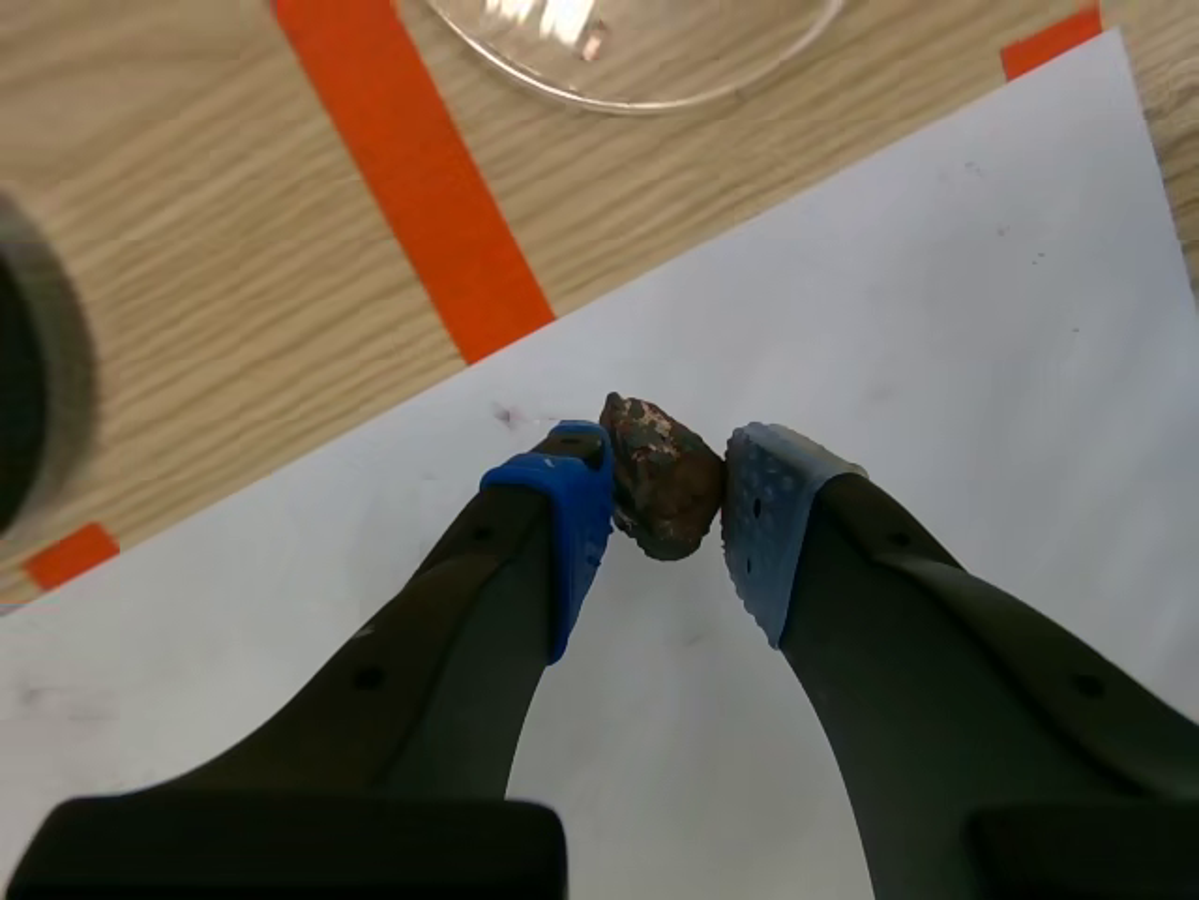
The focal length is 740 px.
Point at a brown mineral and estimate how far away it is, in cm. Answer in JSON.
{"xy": [660, 479], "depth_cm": 14.1}
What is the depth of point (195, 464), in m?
0.15
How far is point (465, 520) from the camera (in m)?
0.11
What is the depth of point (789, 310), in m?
0.14
